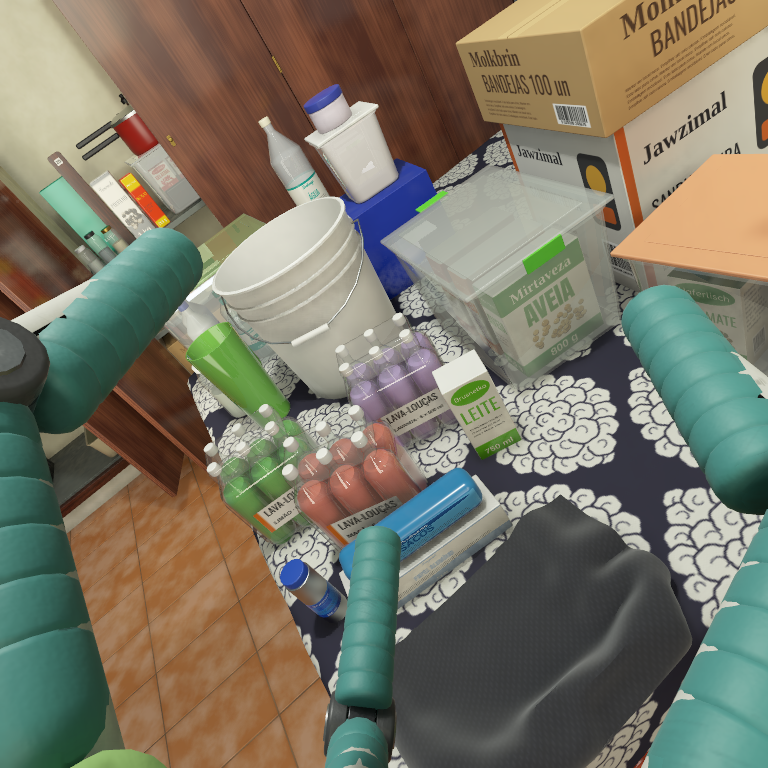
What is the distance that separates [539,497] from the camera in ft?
2.578

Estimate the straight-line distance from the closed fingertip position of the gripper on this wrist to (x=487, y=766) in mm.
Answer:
567

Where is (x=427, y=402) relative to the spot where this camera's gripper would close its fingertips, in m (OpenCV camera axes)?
(0.071, 0.030, 0.792)

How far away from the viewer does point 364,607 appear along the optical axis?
0.141 meters

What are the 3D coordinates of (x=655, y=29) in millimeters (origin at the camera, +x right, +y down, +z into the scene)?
(364, -475, 721)

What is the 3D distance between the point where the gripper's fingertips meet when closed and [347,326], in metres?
0.960

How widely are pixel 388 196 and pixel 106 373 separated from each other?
1.273 meters

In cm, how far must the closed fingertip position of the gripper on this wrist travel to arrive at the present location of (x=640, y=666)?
58.2

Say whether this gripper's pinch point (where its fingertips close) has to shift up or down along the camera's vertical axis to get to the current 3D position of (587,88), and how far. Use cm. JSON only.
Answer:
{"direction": "up", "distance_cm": 41.0}

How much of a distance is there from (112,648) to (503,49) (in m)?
2.014

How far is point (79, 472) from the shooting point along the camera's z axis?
2.506 m

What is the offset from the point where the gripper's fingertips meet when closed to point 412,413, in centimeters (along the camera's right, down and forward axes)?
(4.6, 5.0, 80.0)

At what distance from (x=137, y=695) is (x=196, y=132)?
1938 mm

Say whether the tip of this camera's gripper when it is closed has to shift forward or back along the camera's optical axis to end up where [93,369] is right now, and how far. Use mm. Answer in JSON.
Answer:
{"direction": "back", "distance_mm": 53}

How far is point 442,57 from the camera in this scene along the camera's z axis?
2.384 meters

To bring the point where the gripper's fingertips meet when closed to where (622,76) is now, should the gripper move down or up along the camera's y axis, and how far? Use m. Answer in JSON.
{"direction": "up", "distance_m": 0.423}

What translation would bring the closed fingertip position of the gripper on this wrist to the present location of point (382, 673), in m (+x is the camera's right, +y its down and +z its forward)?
(-0.004, 0.069, 0.000)

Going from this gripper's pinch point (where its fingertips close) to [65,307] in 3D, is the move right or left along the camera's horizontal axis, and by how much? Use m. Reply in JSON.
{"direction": "left", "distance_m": 0.051}

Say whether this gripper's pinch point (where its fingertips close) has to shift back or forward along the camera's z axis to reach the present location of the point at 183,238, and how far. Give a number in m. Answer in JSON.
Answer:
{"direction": "back", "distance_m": 0.024}

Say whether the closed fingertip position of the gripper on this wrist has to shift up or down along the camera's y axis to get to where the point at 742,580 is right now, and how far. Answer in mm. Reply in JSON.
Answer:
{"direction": "down", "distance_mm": 21}
